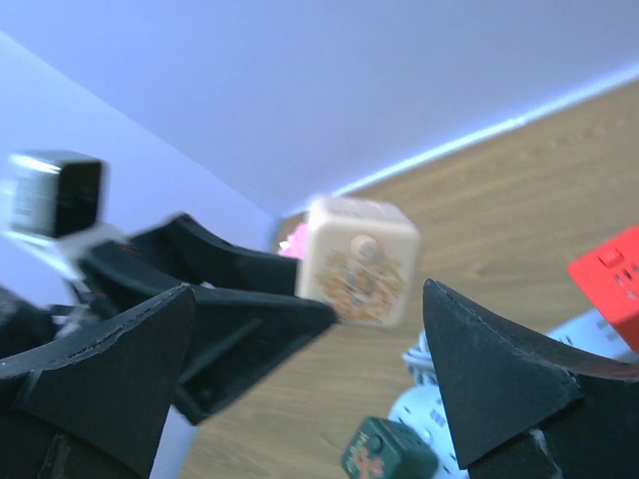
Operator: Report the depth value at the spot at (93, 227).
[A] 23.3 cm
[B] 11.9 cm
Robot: [A]
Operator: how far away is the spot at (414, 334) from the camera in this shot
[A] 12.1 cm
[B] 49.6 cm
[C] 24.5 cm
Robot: [B]
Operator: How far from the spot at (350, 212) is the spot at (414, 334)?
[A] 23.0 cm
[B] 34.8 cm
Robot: [B]
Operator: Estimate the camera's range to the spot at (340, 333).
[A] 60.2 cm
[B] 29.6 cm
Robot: [A]
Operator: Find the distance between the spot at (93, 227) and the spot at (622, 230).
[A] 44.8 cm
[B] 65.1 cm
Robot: [A]
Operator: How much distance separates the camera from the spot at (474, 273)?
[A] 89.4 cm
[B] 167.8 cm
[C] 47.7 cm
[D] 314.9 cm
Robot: [C]
